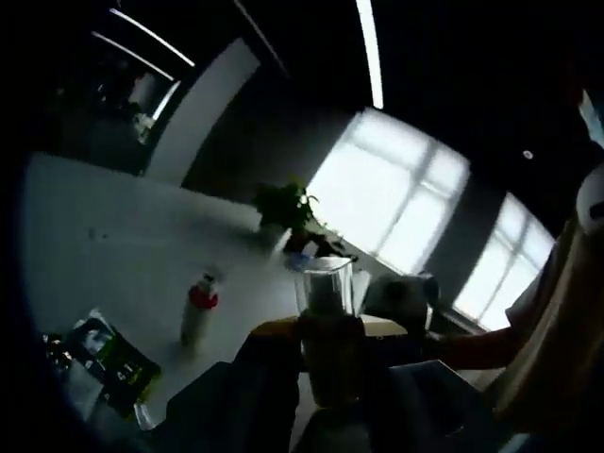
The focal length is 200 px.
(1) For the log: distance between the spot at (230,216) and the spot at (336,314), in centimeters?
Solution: 112.9 cm
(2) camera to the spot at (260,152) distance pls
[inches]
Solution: 105.1 in
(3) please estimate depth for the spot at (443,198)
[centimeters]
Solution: 212.6 cm
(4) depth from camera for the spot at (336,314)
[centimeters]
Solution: 10.1 cm
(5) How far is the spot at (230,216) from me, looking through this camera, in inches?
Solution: 42.7 in
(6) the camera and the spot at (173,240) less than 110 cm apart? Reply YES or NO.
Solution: YES
